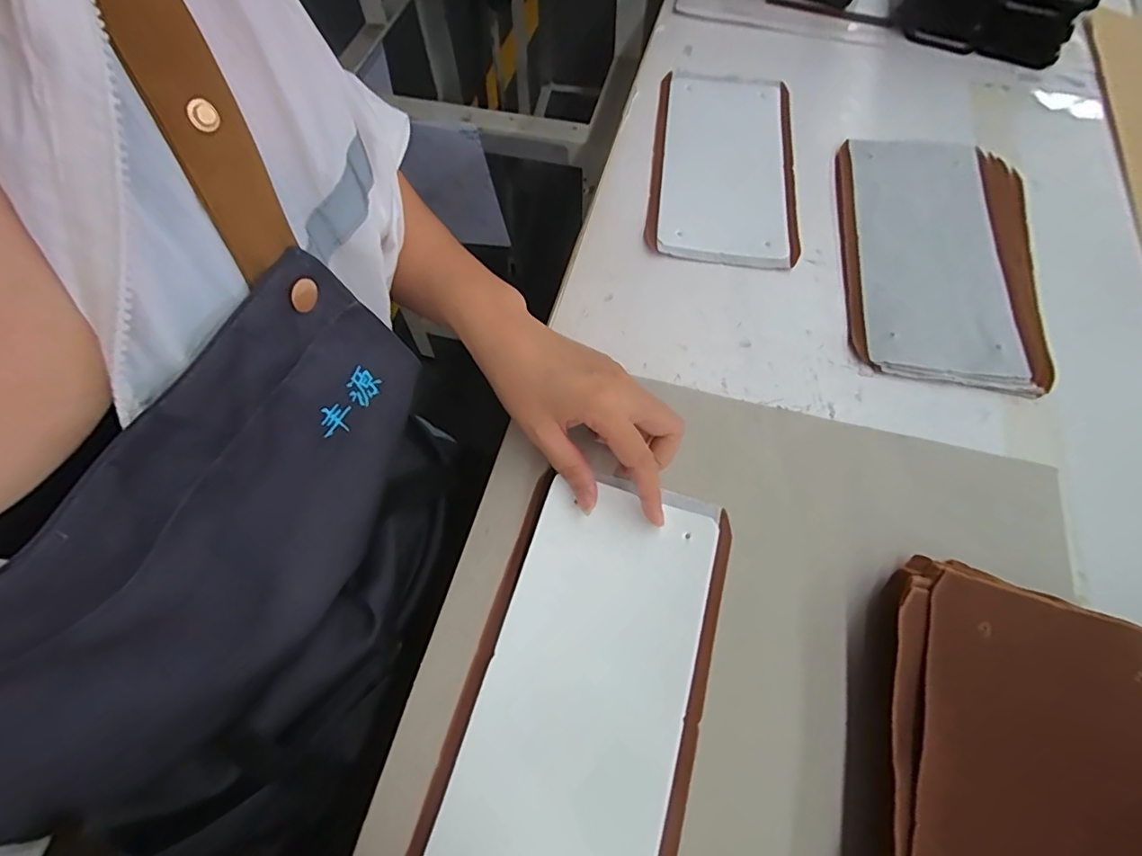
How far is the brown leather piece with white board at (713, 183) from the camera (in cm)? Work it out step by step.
Edge pixels: (724, 78), (725, 265)
Physical size: about 17.5 cm
Size in pixels = sqrt((725 - 724)^2 + (265 - 78)^2) = 187 px
Focal length: about 540 px
Distance from the camera = focal length * physical size / size in pixels = 540 * 17.5 / 187 = 50.5 cm
